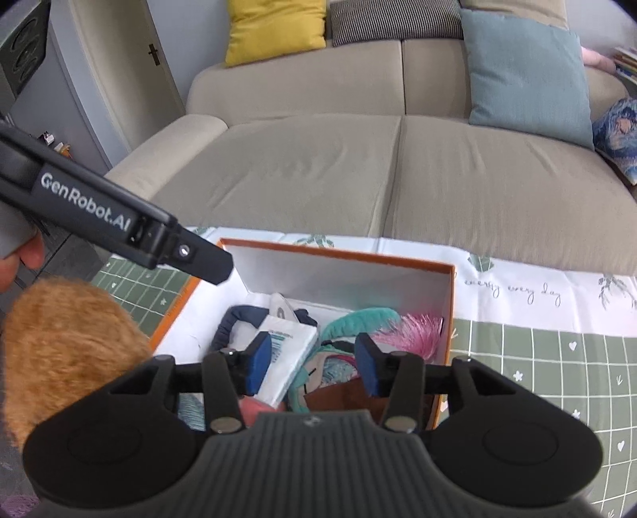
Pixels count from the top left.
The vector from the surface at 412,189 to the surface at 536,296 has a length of 316 millimetres.
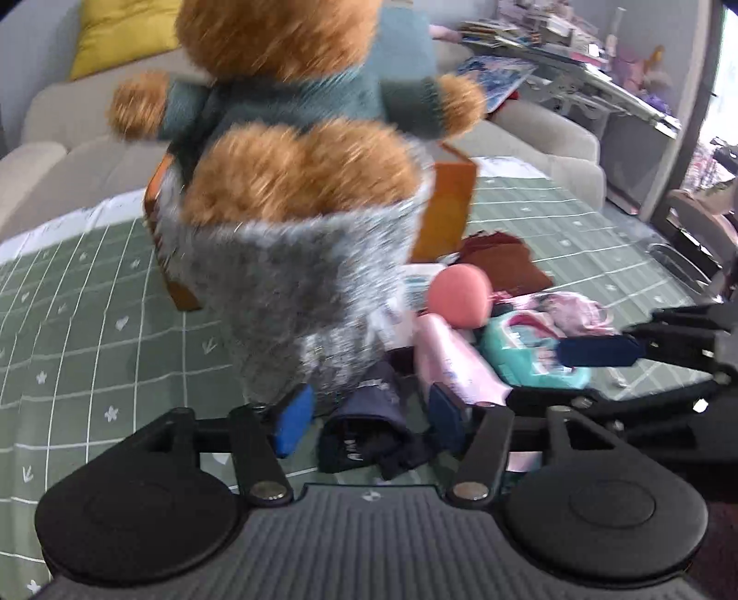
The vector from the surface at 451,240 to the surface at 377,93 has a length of 204 millimetres.
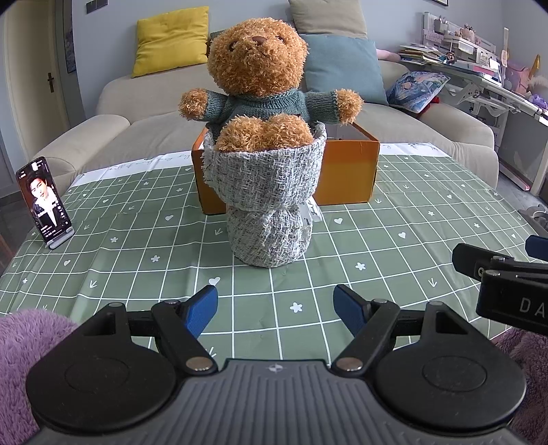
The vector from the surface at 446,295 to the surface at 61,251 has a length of 622 millimetres.
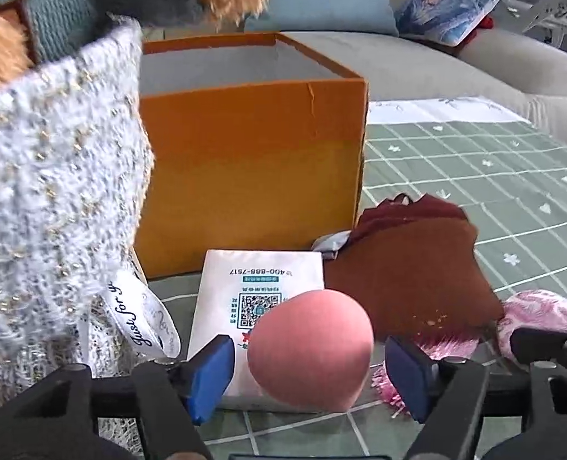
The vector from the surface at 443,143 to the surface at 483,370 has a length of 408 millimetres.
